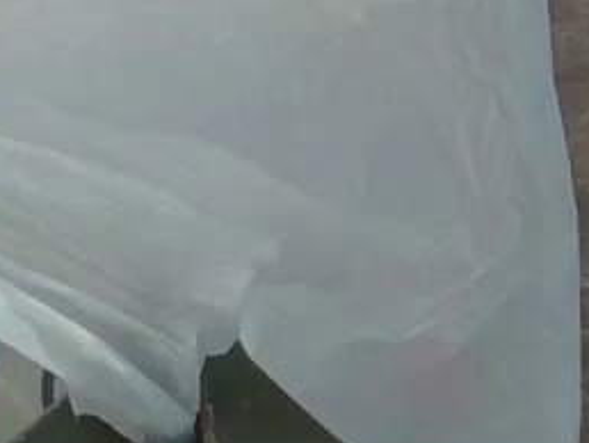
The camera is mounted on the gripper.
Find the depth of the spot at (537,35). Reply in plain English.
About 0.394 m.
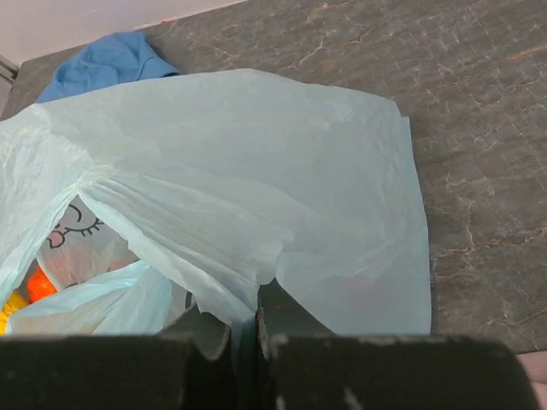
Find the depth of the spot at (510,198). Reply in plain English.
About 0.354 m.
